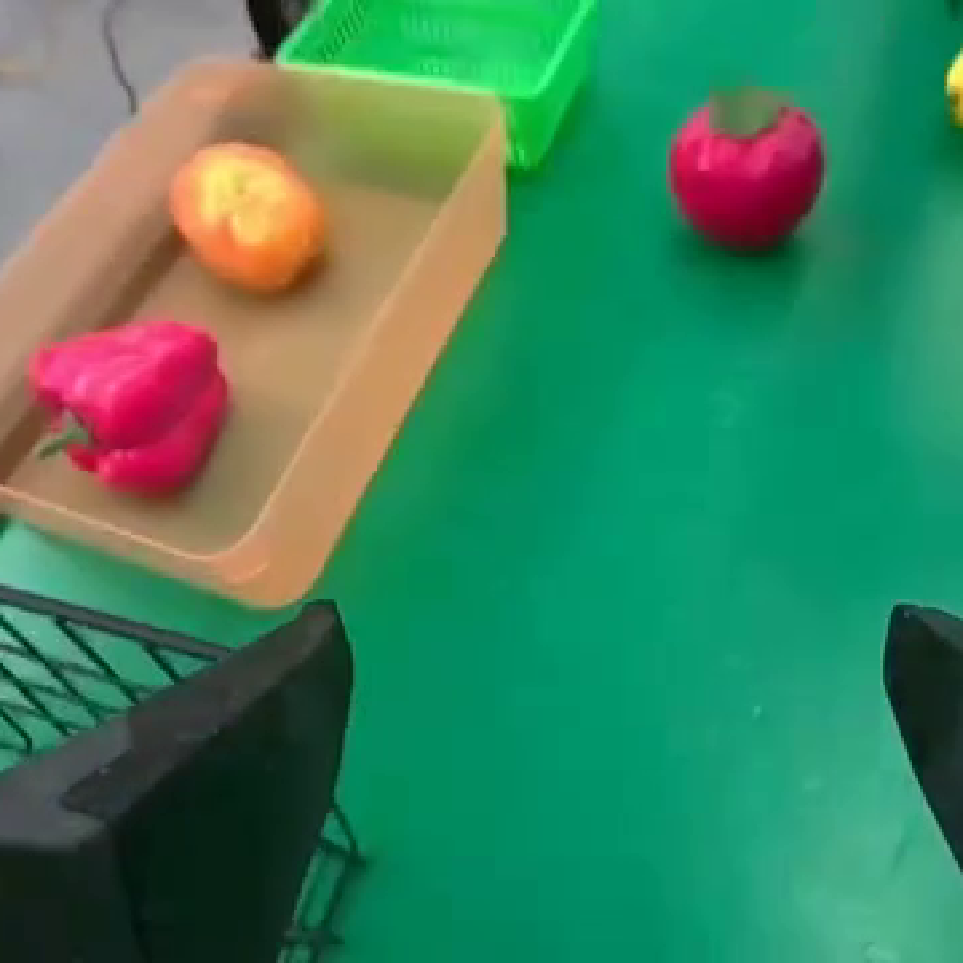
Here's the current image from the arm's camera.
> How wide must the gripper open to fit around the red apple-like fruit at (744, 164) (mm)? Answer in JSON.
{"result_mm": 67}
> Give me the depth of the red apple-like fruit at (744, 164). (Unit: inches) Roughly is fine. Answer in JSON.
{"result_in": 15}
